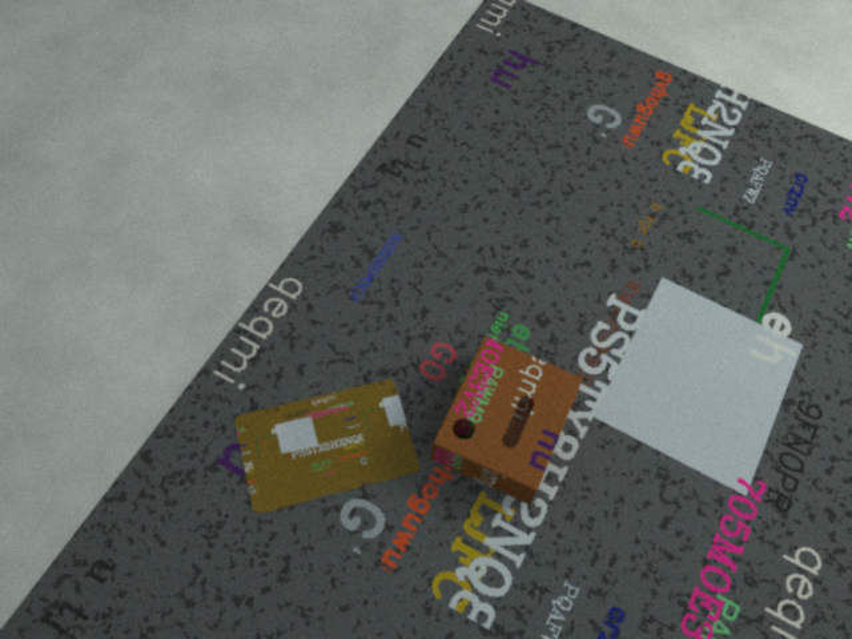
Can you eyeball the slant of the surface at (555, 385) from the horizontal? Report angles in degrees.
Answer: About 0 degrees.
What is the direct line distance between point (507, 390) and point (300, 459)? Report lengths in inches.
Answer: About 4.4 inches.
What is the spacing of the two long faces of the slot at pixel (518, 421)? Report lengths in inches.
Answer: About 0.3 inches.
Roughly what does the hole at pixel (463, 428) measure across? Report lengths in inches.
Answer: About 0.4 inches.
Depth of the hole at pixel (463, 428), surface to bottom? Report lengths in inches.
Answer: About 0.9 inches.
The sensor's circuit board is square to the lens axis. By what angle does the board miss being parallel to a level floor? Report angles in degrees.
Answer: About 29 degrees.
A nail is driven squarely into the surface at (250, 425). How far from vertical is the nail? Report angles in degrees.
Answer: About 0 degrees.
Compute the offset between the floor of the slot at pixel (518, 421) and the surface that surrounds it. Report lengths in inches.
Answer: About 0.4 inches.
